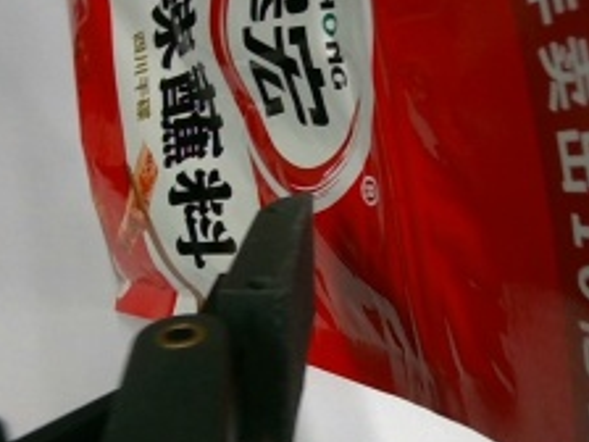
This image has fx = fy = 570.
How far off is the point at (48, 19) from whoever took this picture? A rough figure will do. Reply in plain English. The distance from the camera to the point at (48, 19) is 0.29 m.
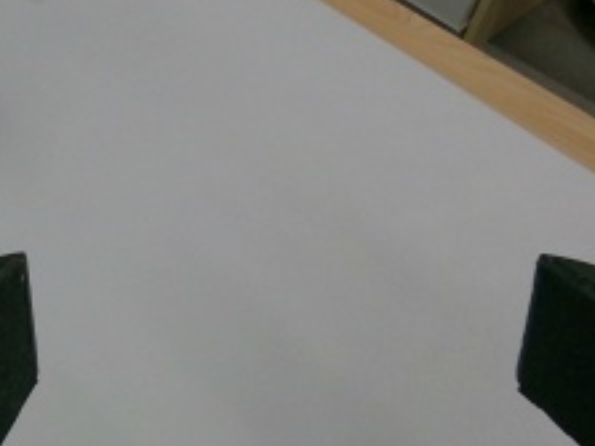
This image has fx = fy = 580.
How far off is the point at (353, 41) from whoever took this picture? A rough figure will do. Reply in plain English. The distance from the camera to the point at (353, 41) is 0.45 m.
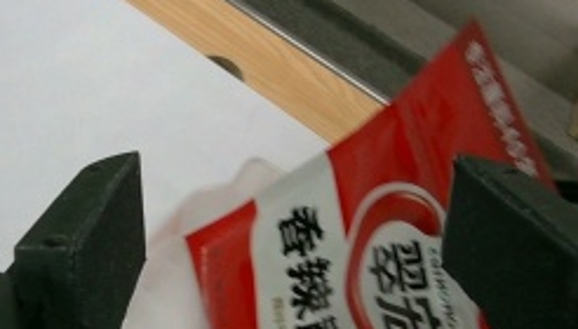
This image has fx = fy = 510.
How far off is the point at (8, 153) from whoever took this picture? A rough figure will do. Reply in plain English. The distance from the camera to the point at (8, 153) is 0.33 m.
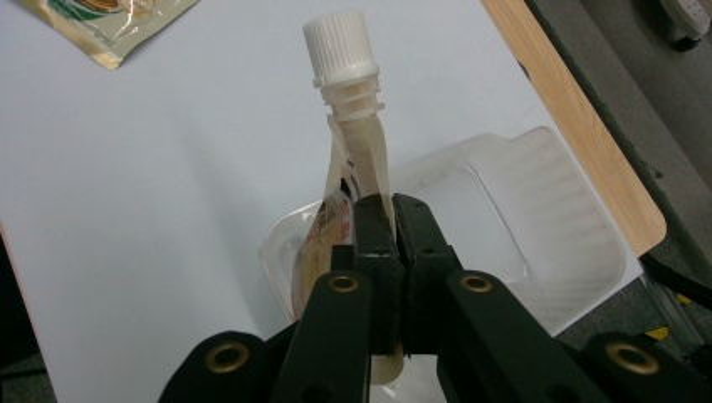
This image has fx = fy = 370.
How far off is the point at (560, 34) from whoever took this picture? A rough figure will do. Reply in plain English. The distance from the camera to the point at (560, 34) is 1.33 m.
